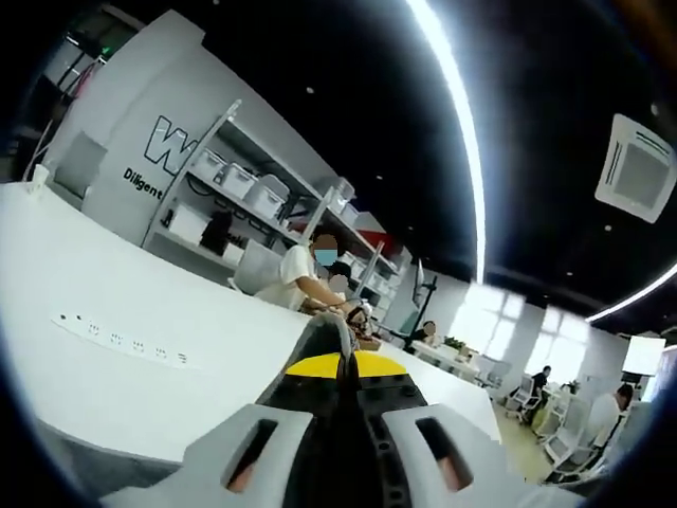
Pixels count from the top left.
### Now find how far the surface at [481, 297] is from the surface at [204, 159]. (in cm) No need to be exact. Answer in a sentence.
A straight line from the surface at [204, 159] to the surface at [481, 297] would be 600 cm long.

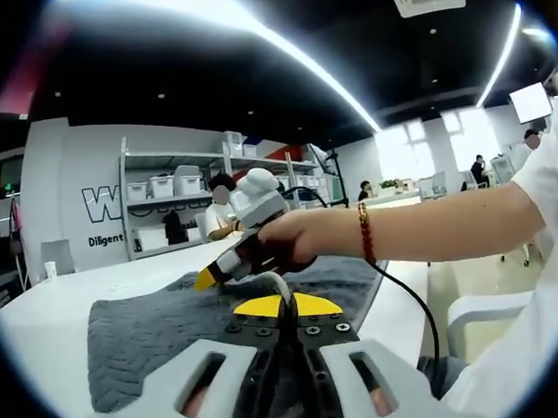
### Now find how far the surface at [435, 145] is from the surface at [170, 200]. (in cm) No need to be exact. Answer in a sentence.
A straight line from the surface at [170, 200] to the surface at [435, 145] would be 611 cm long.

